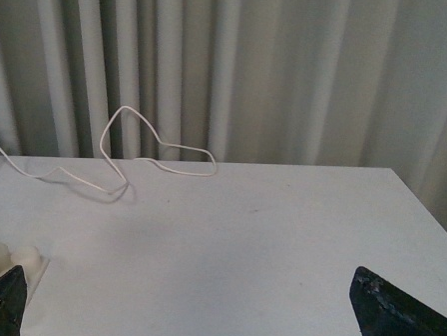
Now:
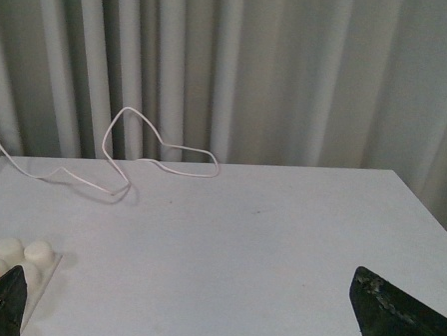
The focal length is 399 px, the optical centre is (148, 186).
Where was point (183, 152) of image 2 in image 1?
[180, 151]
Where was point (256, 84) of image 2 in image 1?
[254, 83]
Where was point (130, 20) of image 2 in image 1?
[127, 19]
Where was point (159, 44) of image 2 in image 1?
[156, 43]
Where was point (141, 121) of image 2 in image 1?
[138, 120]
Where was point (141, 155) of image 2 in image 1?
[138, 154]
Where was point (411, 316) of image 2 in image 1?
on the gripper
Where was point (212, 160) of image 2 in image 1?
[209, 159]
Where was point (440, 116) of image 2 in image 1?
[438, 114]
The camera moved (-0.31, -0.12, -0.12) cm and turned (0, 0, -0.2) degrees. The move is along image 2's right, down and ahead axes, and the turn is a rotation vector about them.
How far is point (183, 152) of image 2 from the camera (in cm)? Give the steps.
In image 1: (180, 151)
Lens distortion: small
Corrected for the turn = (180, 151) rotated by (0, 0, 0.2) degrees = (180, 151)
Disparity in x = 180 - 183 = -3 px, too small to triangulate
Estimated depth: about 60.2 cm
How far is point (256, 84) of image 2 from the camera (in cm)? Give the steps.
In image 1: (254, 83)
Lens distortion: small
Corrected for the turn = (254, 83) rotated by (0, 0, 0.2) degrees = (254, 83)
Disparity in x = 254 - 256 = -2 px, too small to triangulate
Estimated depth: about 56.4 cm
